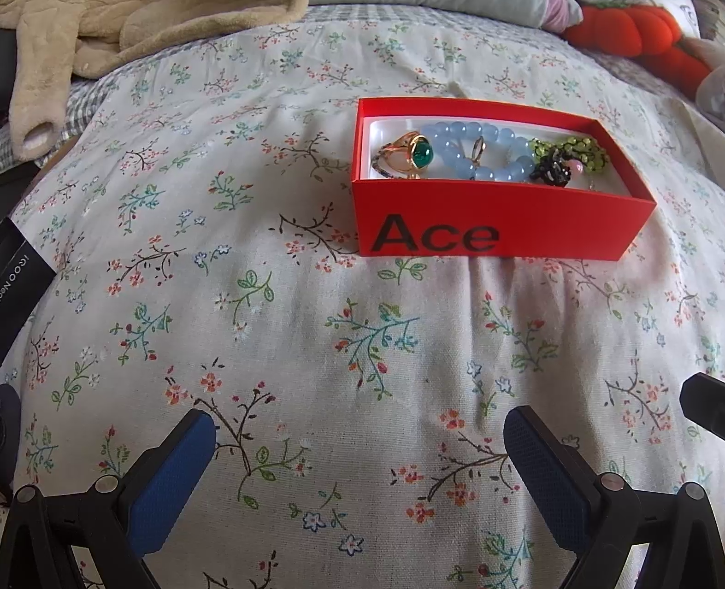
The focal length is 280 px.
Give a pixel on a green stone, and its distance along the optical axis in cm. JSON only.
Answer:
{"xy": [419, 152], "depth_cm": 17.8}

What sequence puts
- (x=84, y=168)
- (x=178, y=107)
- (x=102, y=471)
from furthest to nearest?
(x=178, y=107)
(x=84, y=168)
(x=102, y=471)

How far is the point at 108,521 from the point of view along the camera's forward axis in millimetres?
46

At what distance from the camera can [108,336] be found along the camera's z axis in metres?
0.160

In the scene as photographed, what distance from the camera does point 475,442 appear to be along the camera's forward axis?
136 mm

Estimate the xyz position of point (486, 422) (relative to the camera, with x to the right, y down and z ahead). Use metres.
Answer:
(0.057, 0.058, 0.141)

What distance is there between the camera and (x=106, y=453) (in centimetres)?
12.2

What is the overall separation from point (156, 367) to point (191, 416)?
0.078 meters

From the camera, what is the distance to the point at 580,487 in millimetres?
59

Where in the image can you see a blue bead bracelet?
(481, 151)

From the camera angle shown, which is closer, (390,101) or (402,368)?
(402,368)

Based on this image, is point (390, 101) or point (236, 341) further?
point (390, 101)

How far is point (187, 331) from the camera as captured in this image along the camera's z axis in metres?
0.165

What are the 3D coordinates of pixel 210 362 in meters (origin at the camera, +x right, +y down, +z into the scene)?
(-0.076, 0.034, 0.157)

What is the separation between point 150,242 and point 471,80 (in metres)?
0.399

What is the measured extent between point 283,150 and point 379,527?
25.9 centimetres

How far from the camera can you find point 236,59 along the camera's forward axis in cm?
37.2

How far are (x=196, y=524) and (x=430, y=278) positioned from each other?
6.78 inches

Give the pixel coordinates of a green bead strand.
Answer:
(573, 151)

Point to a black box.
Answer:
[15, 268]

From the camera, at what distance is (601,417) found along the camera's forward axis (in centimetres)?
12.9
